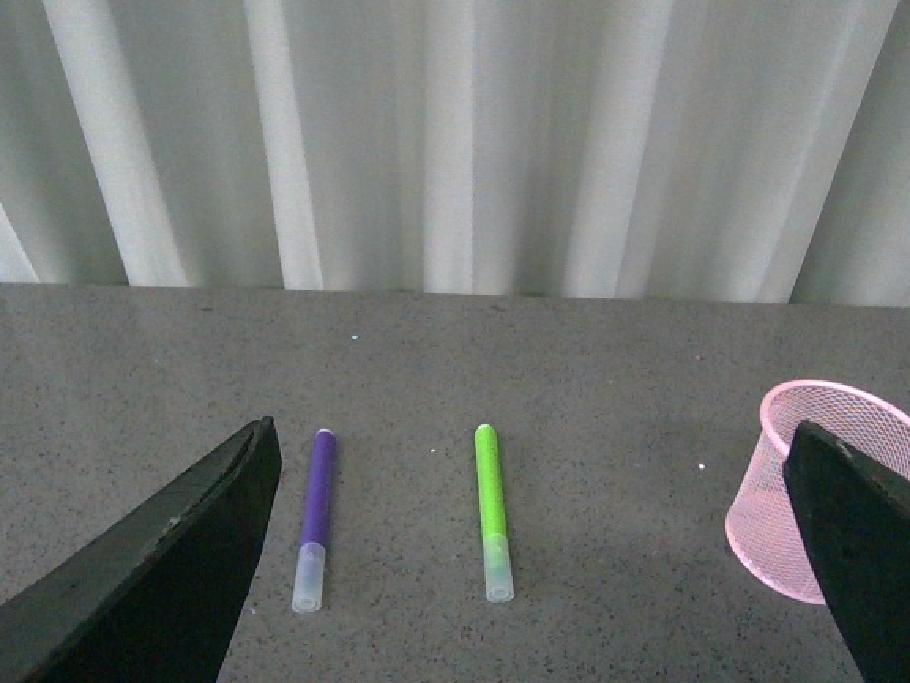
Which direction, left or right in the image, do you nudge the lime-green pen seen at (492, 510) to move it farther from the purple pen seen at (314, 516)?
Right
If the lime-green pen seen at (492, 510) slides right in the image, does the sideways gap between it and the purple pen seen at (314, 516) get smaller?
No
